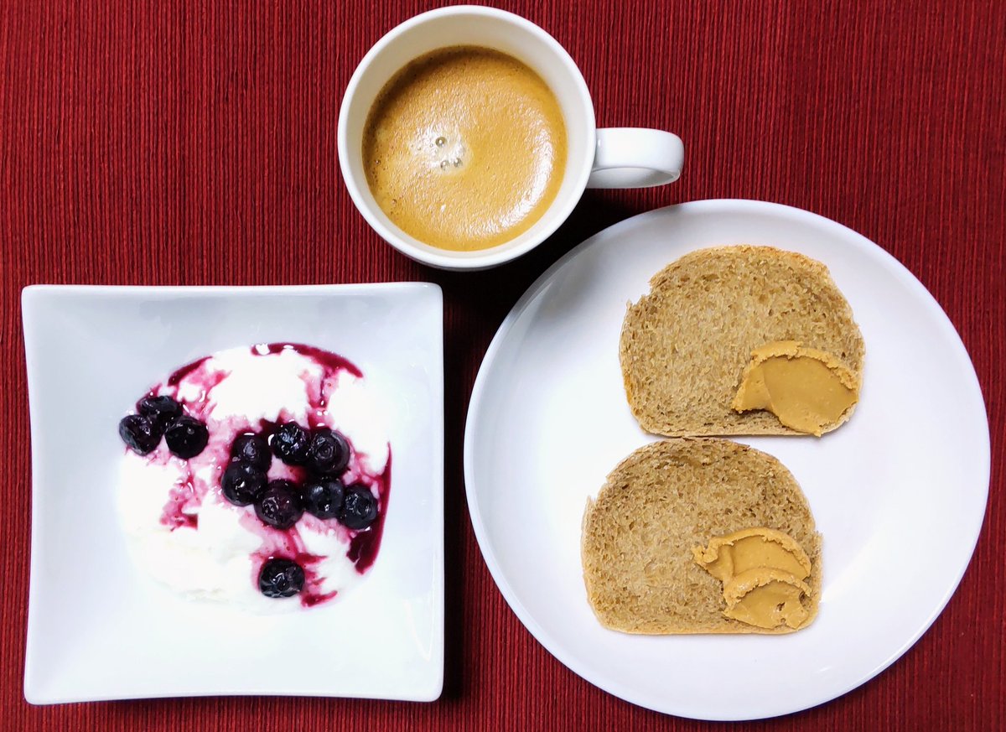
please estimate depth for the ceramic dish seen at (843, 474)
Options: 785 mm | 382 mm
382 mm
Which is at less depth: the white coffee mug or the slice of whole wheat bread seen at (723, 336)?
Options: the slice of whole wheat bread | the white coffee mug
the white coffee mug
Q: distance between the ceramic dish seen at (843, 474) and pixel (167, 542)?
Options: 265 mm | 1768 mm | 939 mm | 499 mm
265 mm
How distant is the square white plate seen at (206, 636) from the white coffee mug seen at (574, 105)?
Options: 241 mm | 65 mm | 125 mm
241 mm
How far from the camera would you say pixel (978, 115) is?
Options: 385 mm | 181 mm | 819 mm
385 mm
Less than 300 mm from the camera: is that where the square white plate seen at (206, 636) is?
Options: No | Yes
No
How far away does pixel (167, 542) sit from the point where this was shot?
Options: 710 mm | 1381 mm | 365 mm | 2685 mm
365 mm
